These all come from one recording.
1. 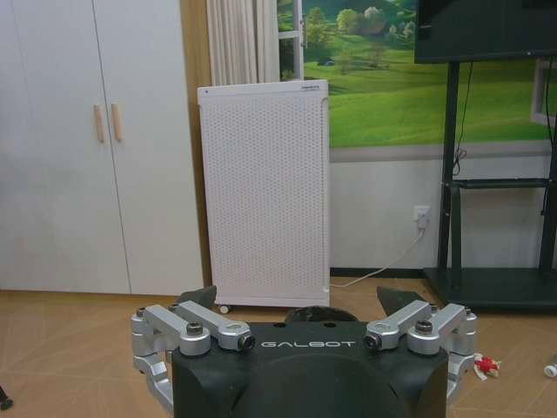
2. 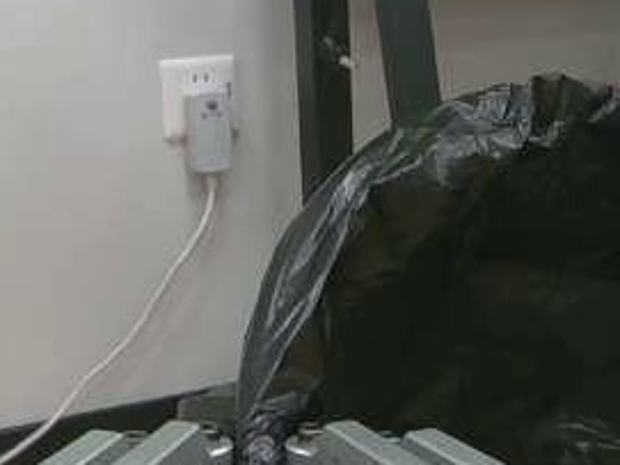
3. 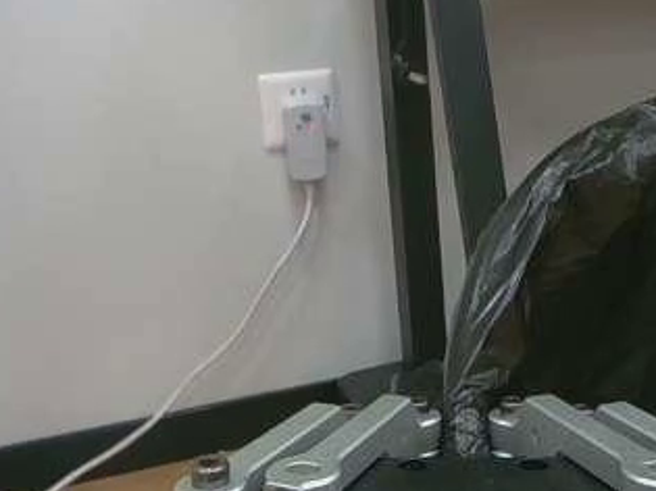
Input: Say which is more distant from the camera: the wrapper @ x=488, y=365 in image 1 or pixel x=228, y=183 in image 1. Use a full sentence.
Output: Checking the wrapper @ x=488, y=365 in image 1 against pixel x=228, y=183 in image 1, the farther from the camera turns out to be pixel x=228, y=183 in image 1.
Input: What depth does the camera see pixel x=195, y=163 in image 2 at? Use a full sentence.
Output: Measured from the camera, pixel x=195, y=163 in image 2 is 94 centimetres away.
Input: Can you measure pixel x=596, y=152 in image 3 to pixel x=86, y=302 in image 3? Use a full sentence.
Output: Pixel x=86, y=302 in image 3 lies at a distance from pixel x=596, y=152 in image 3 of about 80 centimetres.
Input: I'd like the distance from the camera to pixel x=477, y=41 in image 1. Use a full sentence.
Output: In camera coordinates, pixel x=477, y=41 in image 1 has a depth of 148 centimetres.
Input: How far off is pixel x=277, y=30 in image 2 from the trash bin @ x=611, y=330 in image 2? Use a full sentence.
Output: In the real scene, the trash bin @ x=611, y=330 in image 2 and pixel x=277, y=30 in image 2 are separated by 75 centimetres, point to point.
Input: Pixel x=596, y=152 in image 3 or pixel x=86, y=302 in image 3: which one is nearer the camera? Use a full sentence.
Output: Of pixel x=596, y=152 in image 3 and pixel x=86, y=302 in image 3, nearest the camera position is pixel x=596, y=152 in image 3.
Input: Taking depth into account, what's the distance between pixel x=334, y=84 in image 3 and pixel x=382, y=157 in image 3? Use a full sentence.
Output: Going straight from pixel x=334, y=84 in image 3 to pixel x=382, y=157 in image 3 covers 10 centimetres.
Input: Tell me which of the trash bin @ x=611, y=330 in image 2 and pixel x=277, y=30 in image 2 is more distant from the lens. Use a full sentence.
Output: Between pixel x=277, y=30 in image 2 and the trash bin @ x=611, y=330 in image 2, the one that lies farther from the camera is pixel x=277, y=30 in image 2.
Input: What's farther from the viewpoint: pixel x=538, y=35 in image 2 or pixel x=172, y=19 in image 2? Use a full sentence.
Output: Comparing pixel x=538, y=35 in image 2 with pixel x=172, y=19 in image 2, the object at greater depth is pixel x=538, y=35 in image 2.
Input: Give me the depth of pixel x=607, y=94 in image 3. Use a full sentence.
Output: Seen from the camera, pixel x=607, y=94 in image 3 lies at a depth of 101 centimetres.
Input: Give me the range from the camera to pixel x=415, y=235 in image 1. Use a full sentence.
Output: The camera is separated from pixel x=415, y=235 in image 1 by 197 centimetres.
